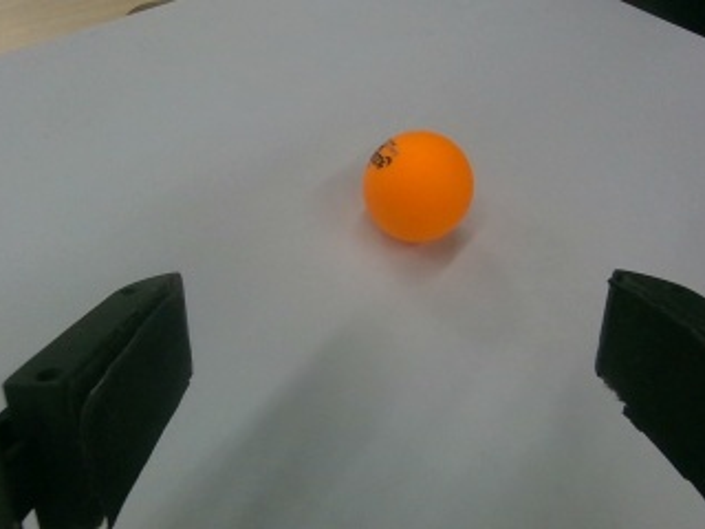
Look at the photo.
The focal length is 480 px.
Q1. Give me the range from the camera to the white table near <155, 166>.
A. 10.0 centimetres
B. 19.5 centimetres
C. 5.1 centimetres
A1. B

Q2. Point <194, 309> and point <490, 106>: which is further from the camera?
A. point <194, 309>
B. point <490, 106>
A2. B

Q3. How far does the camera sit from the ball near <417, 186>?
A. 26.3 centimetres
B. 16.0 centimetres
A3. B

